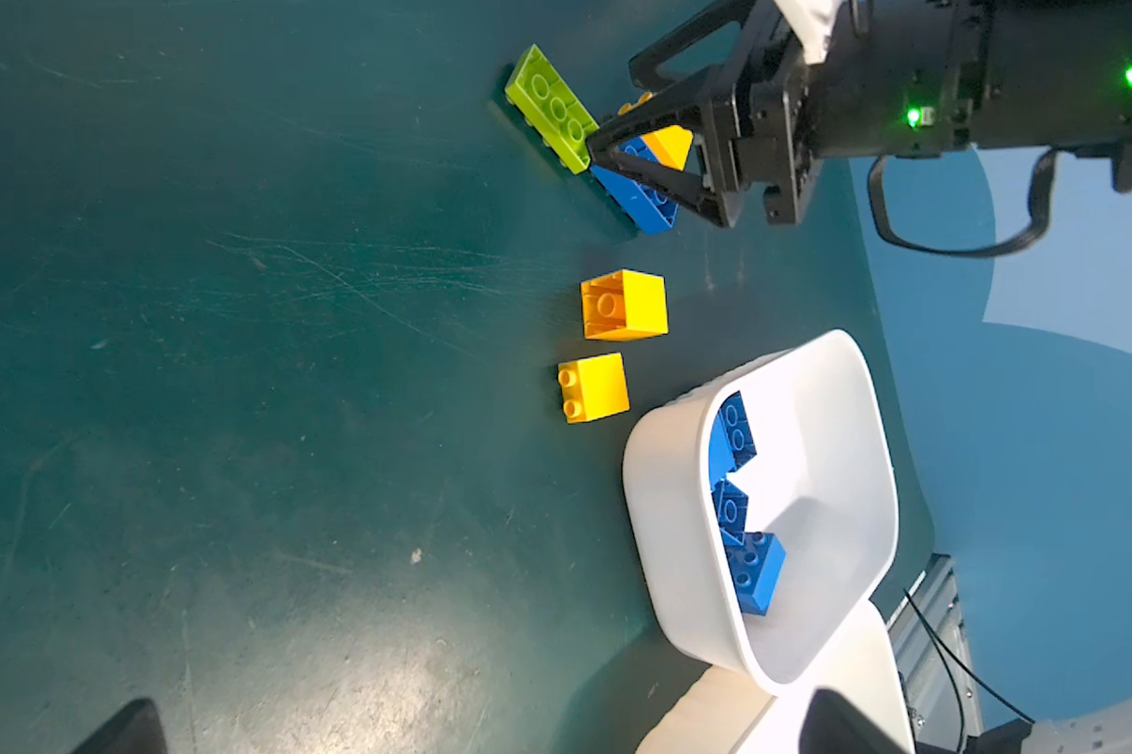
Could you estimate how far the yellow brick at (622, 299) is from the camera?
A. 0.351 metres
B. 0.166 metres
A.
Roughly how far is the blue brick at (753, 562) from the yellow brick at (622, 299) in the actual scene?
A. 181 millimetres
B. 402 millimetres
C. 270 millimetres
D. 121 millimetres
A.
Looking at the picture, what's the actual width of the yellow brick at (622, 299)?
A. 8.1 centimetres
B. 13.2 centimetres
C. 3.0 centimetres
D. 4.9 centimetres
D.
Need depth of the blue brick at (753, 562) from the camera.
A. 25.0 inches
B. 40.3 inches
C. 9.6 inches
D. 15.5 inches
D.
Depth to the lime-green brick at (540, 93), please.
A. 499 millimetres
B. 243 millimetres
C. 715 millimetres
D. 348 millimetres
D.
